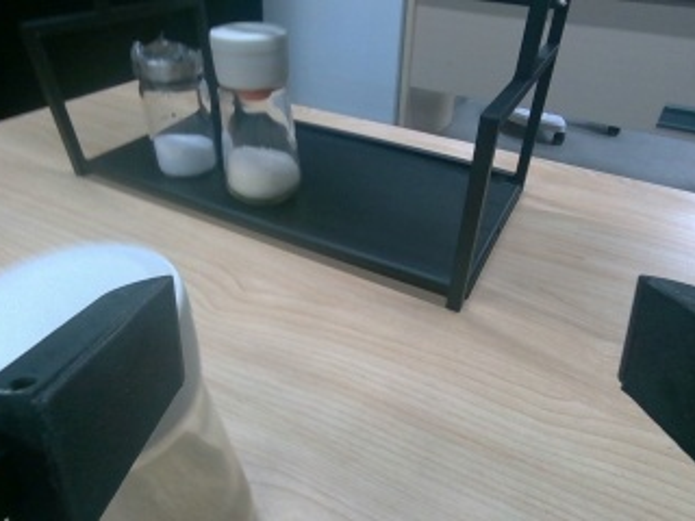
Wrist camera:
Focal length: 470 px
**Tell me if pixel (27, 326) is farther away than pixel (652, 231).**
no

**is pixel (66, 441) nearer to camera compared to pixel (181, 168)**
yes

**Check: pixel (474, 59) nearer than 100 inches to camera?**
yes

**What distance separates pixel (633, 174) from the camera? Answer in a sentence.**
Measured from the camera, pixel (633, 174) is 78.7 inches away.

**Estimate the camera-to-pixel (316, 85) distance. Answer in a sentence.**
Along the camera's viewing axis, pixel (316, 85) is 73.3 inches out.

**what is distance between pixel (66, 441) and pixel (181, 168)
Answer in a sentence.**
Pixel (181, 168) lies at a distance from pixel (66, 441) of about 16.4 inches.

